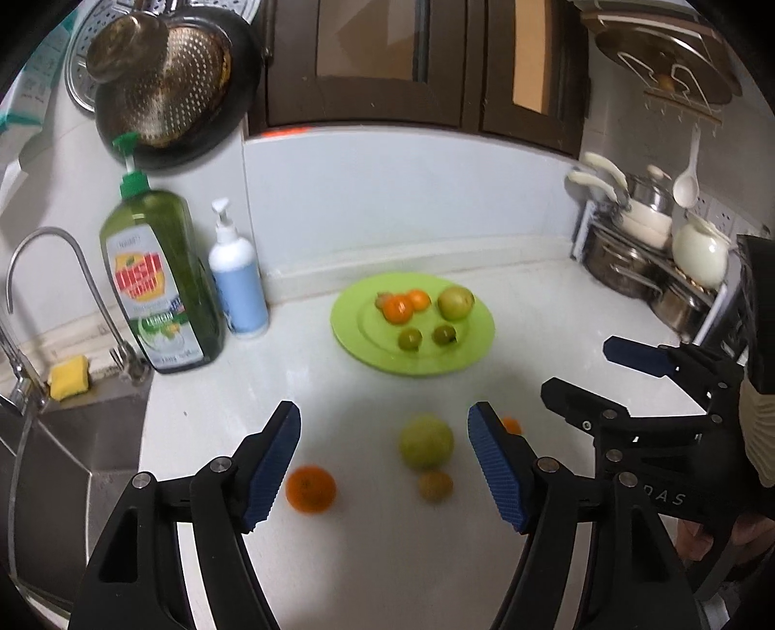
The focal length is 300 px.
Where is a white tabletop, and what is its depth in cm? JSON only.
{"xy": [339, 558], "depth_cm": 18.1}
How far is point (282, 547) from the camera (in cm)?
18.3
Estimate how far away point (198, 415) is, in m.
0.276
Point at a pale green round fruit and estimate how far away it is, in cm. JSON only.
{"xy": [456, 302], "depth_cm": 38.7}
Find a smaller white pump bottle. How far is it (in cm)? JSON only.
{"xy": [239, 285], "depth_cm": 31.9}
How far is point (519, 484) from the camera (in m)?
0.068
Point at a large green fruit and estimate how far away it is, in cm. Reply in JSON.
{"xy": [426, 441], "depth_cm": 23.0}
